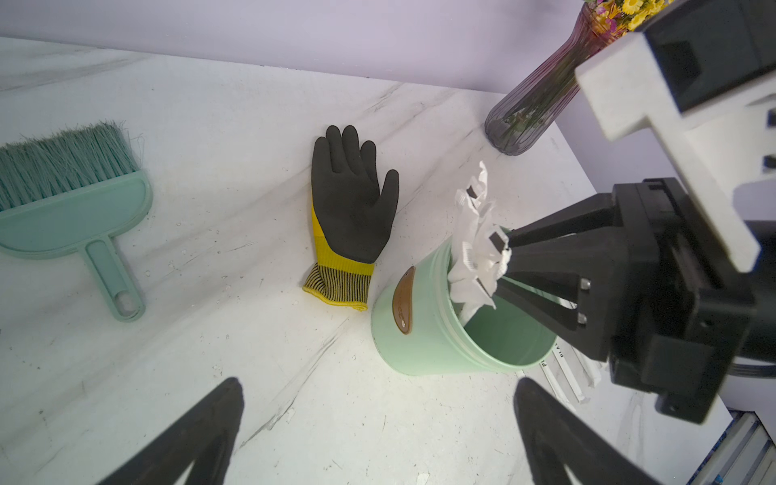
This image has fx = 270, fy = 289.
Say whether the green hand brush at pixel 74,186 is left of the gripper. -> Yes.
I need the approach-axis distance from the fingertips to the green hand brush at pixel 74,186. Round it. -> 19 centimeters.
